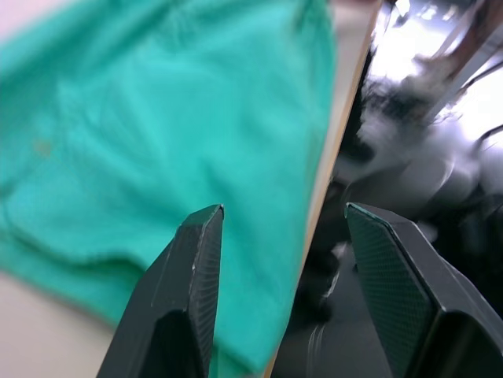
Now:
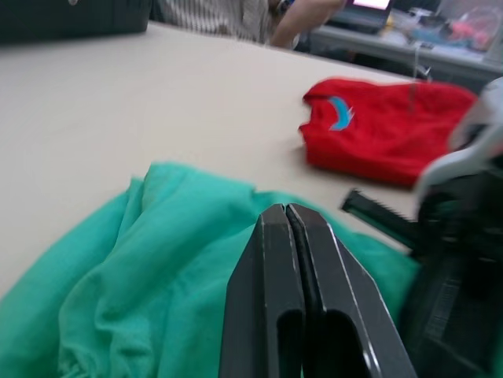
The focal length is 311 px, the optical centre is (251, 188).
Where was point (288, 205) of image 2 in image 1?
on the gripper
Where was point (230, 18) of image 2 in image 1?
out of view
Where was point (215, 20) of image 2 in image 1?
out of view
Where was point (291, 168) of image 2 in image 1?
out of view
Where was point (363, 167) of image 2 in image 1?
out of view
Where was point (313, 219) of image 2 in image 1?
on the gripper
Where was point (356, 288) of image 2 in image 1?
on the gripper
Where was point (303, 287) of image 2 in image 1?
on the gripper
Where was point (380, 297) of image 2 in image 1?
on the gripper
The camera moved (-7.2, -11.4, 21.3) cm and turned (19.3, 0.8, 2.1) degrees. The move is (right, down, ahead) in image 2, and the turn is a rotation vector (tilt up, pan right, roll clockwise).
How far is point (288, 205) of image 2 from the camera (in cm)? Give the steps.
Same point in image 1: it moves with the camera, so can't triangulate
Estimated depth: about 8.9 cm
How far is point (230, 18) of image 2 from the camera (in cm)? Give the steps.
Same point in image 1: out of view, so can't triangulate
Estimated depth: about 81.3 cm
